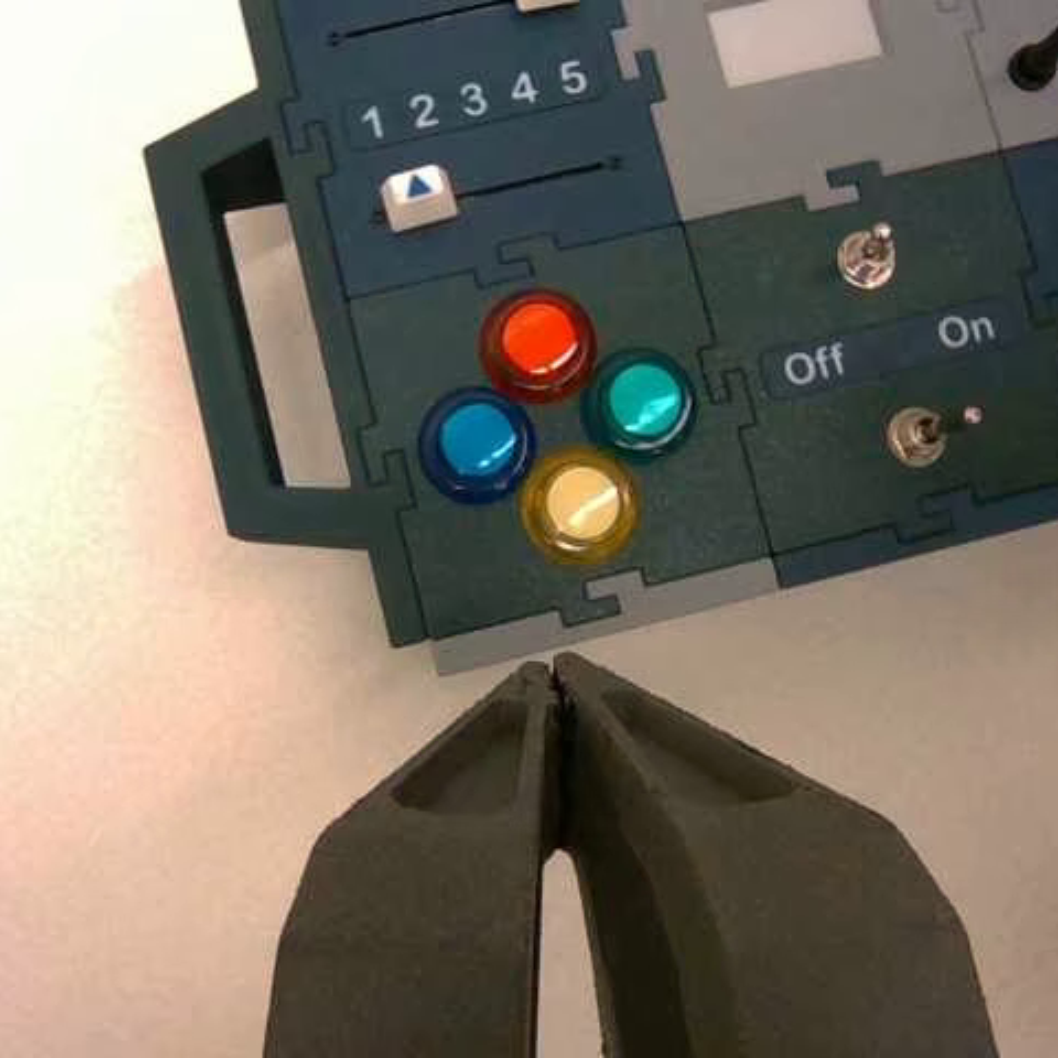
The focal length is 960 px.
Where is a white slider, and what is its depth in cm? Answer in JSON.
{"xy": [415, 199], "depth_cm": 26.5}
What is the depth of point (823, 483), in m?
0.271
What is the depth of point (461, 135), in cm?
27.3
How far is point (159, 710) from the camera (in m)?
0.307
